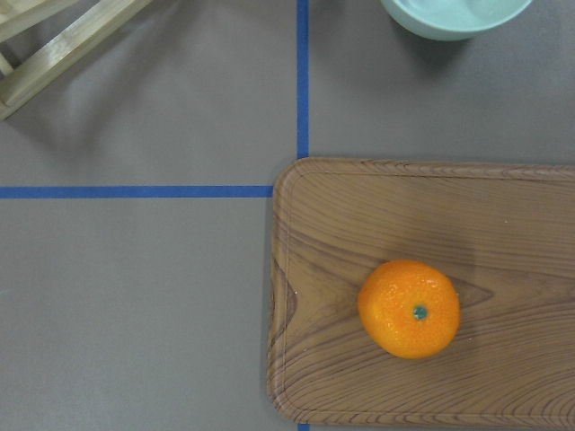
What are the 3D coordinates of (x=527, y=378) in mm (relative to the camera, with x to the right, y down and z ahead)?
(193, 130, 336)

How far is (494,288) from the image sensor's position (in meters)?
0.341

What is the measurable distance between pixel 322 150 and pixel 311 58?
0.080 m

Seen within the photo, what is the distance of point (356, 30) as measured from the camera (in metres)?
0.359

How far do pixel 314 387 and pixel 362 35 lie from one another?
298mm

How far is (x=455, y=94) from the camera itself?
357mm

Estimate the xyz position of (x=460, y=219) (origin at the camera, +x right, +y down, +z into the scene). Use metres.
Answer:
(0.142, 0.001, 0.344)

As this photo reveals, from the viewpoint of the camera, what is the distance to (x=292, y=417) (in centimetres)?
33.9

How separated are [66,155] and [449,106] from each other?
1.076 ft

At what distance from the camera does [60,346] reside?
1.132ft

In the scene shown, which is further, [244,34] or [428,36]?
[244,34]

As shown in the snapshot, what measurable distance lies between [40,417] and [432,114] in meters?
0.413

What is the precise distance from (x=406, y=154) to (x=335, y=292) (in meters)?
0.131

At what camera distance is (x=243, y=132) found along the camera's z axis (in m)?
0.354

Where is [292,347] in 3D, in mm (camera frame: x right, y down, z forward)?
(4, 106, 341)

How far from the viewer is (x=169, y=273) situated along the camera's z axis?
13.74 inches

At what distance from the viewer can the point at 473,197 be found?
1.127ft

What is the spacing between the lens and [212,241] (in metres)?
0.350

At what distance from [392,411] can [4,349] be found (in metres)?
0.323

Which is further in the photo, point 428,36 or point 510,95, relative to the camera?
point 510,95
